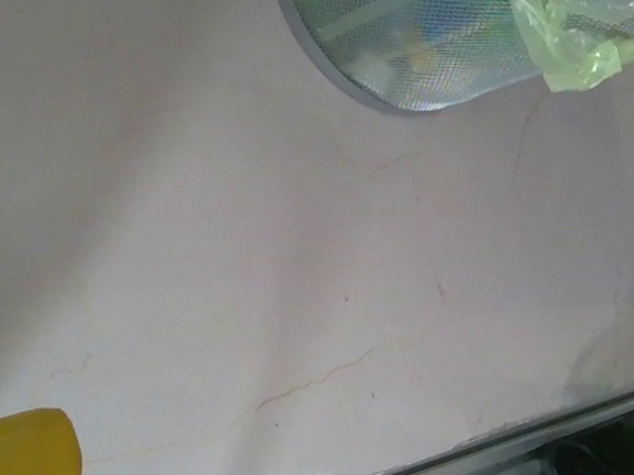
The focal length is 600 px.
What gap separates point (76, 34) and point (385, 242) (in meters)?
0.243

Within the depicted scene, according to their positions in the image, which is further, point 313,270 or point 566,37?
point 313,270

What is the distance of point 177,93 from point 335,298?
0.169 m

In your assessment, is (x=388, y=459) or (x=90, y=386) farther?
(x=388, y=459)

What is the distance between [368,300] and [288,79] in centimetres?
16.6

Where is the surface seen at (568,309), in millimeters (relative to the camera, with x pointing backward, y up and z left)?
(-541, -67, -234)

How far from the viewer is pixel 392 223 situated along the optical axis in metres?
0.446

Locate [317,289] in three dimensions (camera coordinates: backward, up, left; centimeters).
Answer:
(-40.4, -3.5, -0.1)

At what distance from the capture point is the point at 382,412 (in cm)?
41.9

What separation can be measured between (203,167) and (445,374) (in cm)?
23.8

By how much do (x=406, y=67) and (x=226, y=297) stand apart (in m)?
0.181

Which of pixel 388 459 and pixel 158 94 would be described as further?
pixel 388 459

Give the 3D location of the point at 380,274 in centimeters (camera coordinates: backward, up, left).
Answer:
(-43.3, -2.7, -4.7)

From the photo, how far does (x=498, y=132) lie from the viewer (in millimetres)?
523

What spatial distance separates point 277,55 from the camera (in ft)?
1.356

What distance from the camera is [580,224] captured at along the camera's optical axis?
1.865 feet

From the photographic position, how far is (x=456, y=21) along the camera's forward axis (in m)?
0.315

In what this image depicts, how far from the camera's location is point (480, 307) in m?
0.482

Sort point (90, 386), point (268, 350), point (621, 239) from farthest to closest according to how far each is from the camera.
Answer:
point (621, 239) > point (268, 350) > point (90, 386)

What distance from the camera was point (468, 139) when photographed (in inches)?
19.74

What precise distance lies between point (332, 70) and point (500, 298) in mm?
236

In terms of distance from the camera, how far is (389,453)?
41.8 cm

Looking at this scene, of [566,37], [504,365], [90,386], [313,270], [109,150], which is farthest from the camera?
[504,365]
